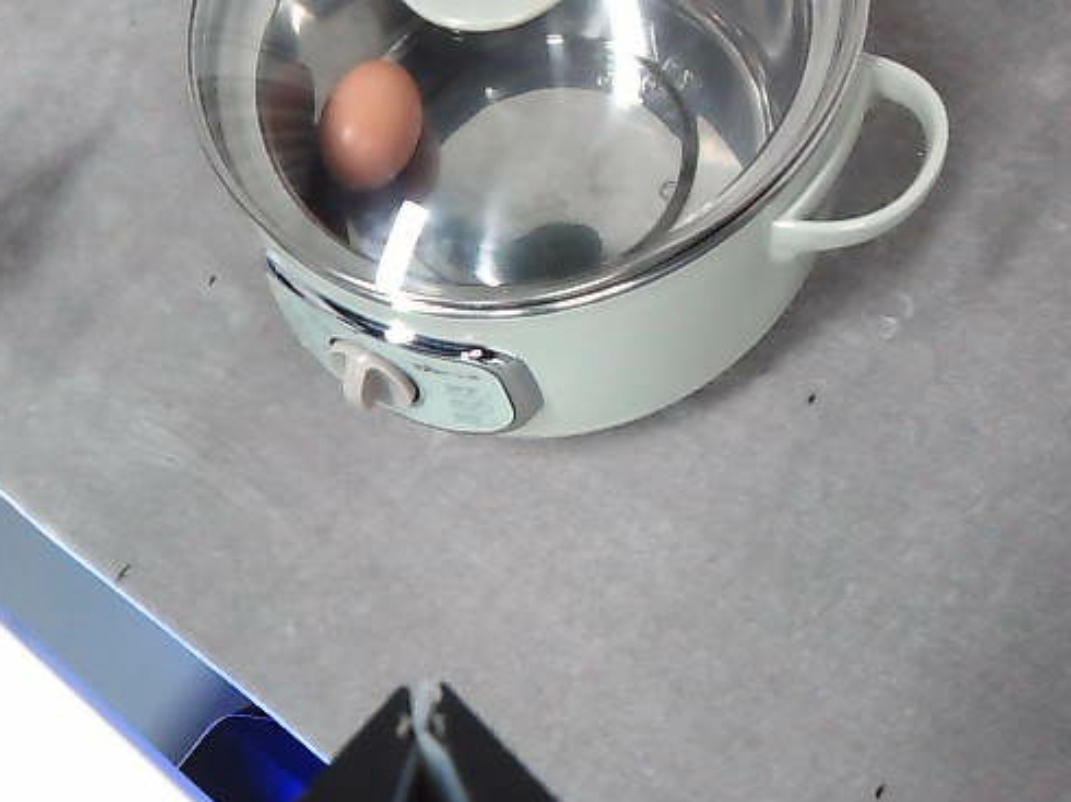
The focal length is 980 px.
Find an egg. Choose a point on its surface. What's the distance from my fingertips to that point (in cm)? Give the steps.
Where the fingertips would meet: at (423, 711), depth ≈ 13.4 cm
Egg: at (370, 125), depth ≈ 42.8 cm
Forward = object depth − fingertip depth = 42.8 − 13.4 = 29.4 cm
Right of the fingertips ≈ -2.3 cm
Down from the fingertips ≈ -19.7 cm
Straight-line distance = √(forward² + right² + down²) = √(29.4² + (-2.3)² + (-19.7)²) = 35.5 cm
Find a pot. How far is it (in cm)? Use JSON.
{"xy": [597, 228], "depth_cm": 43.4}
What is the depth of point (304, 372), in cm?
49.3
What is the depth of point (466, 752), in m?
0.11
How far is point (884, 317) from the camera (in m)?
0.44
